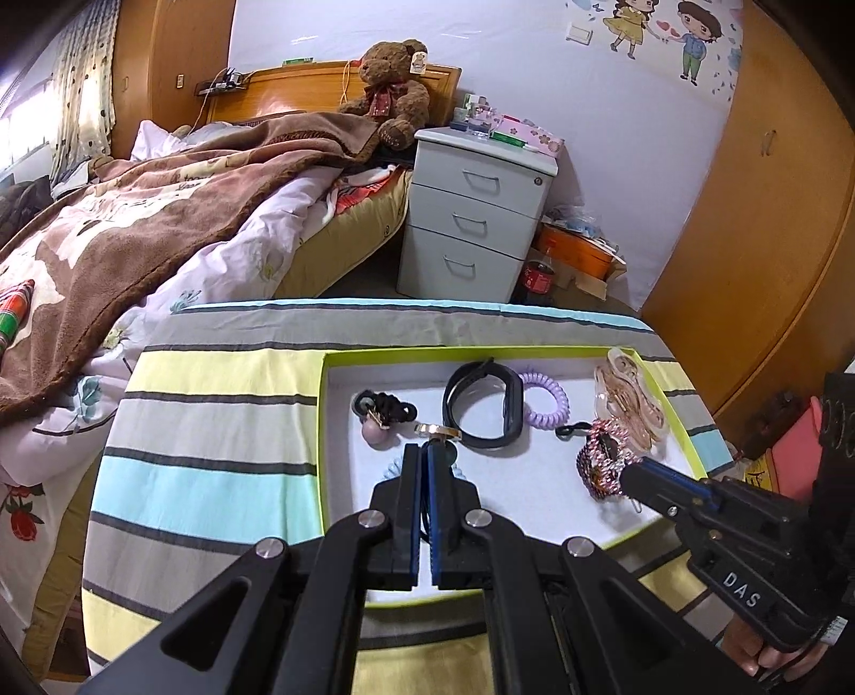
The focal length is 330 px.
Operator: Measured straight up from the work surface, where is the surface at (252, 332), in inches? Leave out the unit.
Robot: 0.0
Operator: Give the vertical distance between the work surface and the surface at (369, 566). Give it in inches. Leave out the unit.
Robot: 4.1
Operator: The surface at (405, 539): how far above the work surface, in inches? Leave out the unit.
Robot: 4.1
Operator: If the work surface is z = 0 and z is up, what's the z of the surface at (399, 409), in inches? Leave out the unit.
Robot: 0.7
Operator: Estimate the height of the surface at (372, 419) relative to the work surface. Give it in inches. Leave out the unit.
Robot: 0.6
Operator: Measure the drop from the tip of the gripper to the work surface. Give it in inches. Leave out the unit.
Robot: 2.6
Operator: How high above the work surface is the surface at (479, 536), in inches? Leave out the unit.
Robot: 4.2
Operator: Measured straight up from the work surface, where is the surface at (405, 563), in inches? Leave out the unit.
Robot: 4.1
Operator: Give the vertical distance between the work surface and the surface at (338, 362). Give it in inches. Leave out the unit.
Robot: 1.0
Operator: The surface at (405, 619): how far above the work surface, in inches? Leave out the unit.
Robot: 0.0
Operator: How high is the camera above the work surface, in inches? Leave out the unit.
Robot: 7.3
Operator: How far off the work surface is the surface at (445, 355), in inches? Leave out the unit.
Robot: 1.0
